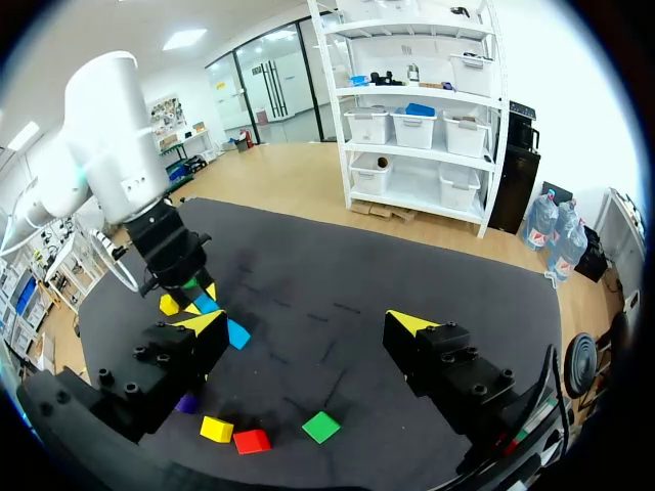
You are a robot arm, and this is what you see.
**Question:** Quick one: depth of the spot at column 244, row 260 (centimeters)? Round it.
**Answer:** I'd say 44 centimeters.

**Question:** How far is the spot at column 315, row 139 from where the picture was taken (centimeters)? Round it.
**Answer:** 343 centimeters from the camera.

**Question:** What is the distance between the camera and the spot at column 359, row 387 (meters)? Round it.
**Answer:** 0.22 meters, roughly.

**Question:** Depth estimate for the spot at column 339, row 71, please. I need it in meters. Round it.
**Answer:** Somewhere near 1.48 meters.

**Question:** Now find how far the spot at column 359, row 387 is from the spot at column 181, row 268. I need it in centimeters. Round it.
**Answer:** Roughly 25 centimeters.

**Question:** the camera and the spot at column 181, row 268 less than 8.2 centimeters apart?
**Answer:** no

